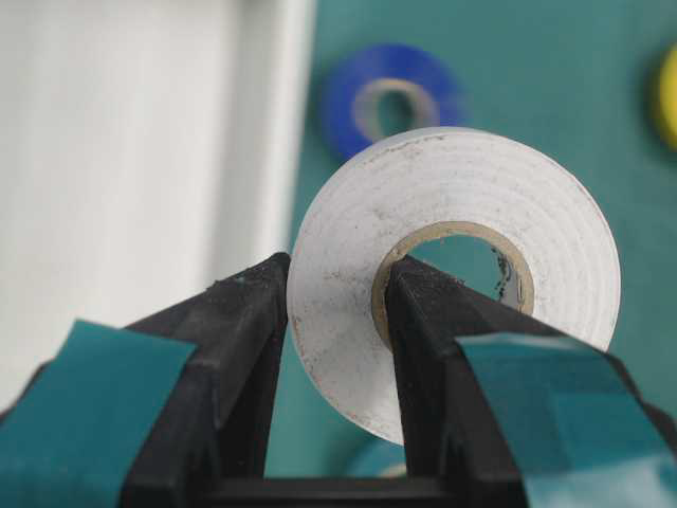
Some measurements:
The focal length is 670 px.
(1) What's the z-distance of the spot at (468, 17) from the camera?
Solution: 38 centimeters.
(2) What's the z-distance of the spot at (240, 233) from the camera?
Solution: 38 centimeters.
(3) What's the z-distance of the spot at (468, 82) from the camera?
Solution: 38 centimeters.
